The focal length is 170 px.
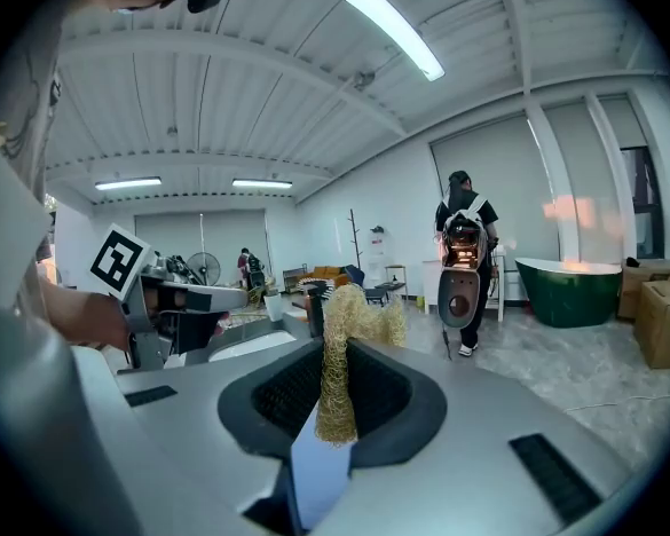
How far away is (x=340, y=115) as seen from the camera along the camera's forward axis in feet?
6.14

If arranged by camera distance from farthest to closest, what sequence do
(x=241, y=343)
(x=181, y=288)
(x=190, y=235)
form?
(x=190, y=235)
(x=241, y=343)
(x=181, y=288)

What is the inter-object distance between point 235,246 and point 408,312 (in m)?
4.12

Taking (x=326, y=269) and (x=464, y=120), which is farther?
(x=326, y=269)

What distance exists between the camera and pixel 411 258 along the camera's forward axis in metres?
2.70

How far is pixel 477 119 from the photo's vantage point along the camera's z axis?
151.0 centimetres

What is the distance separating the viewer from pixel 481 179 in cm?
176.2

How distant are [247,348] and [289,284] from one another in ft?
13.49

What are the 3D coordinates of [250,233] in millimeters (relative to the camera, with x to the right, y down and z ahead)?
(-2234, -895, 4221)

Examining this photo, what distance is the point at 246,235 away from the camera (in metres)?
4.18

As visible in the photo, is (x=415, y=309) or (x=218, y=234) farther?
(x=218, y=234)

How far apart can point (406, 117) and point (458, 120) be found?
0.82 meters

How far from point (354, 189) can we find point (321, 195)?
114.2cm

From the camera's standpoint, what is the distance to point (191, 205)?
3252 millimetres

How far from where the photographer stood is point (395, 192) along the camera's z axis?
2.75 metres

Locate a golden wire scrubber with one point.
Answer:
(341,338)

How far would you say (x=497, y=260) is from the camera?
145.5 centimetres

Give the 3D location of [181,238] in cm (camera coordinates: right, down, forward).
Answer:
(-357.4, -61.4, 321.1)
